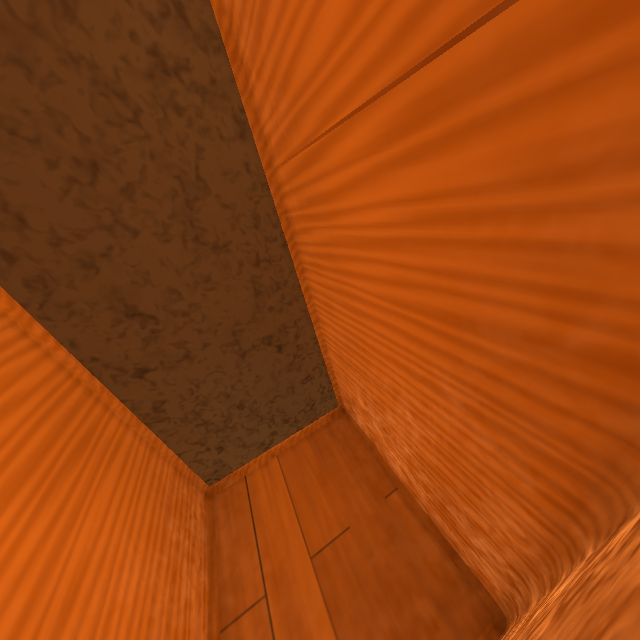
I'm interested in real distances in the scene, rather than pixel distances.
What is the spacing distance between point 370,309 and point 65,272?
0.614m

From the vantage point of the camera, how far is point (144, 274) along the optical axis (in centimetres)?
51.2

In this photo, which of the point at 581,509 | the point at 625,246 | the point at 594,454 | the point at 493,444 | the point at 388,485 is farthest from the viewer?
the point at 388,485

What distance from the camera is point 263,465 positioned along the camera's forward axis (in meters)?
0.868

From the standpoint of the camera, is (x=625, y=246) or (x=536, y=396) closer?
(x=625, y=246)

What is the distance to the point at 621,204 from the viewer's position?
0.124 metres

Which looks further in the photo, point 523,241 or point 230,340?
point 230,340

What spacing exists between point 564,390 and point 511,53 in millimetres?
243

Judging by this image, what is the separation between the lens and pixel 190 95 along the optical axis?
442mm

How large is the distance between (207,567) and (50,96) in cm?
111.5

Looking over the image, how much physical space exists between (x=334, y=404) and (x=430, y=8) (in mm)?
988

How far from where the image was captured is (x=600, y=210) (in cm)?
13.1

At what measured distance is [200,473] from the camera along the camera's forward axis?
0.780 m

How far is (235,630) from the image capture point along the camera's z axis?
54.3 cm

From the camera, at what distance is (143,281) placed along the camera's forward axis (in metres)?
0.516

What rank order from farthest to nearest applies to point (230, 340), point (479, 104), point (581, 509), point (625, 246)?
point (230, 340)
point (581, 509)
point (479, 104)
point (625, 246)

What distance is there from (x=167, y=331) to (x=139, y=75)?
1.653 ft

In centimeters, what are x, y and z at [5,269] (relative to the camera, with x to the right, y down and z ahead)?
(-58.5, -9.4, 41.8)

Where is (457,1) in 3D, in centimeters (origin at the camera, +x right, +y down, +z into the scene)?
(8.9, -20.7, 14.6)

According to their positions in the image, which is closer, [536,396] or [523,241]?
[523,241]

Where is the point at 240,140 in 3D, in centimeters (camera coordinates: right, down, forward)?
(-17.7, -40.0, 50.1)

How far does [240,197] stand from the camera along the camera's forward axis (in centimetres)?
54.0

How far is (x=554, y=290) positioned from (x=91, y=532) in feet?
2.417
